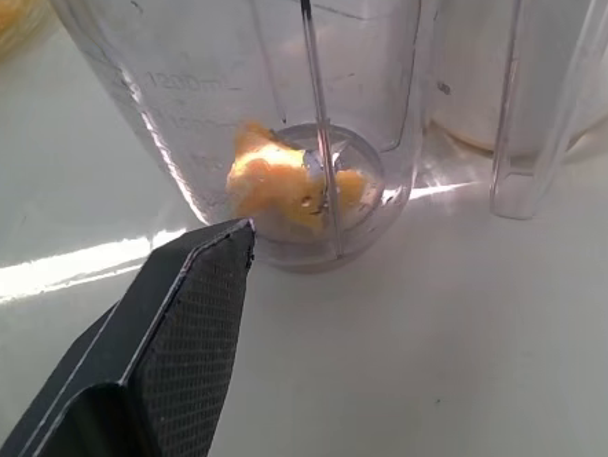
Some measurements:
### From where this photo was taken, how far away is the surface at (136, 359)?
Approximately 6.1 cm.

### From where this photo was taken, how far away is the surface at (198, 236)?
Approximately 8.8 cm.

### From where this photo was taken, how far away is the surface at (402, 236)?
Approximately 25.2 cm.

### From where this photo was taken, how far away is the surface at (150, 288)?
Approximately 7.1 cm.

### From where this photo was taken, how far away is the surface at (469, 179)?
Approximately 27.0 cm.

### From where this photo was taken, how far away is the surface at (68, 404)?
Approximately 5.7 cm.

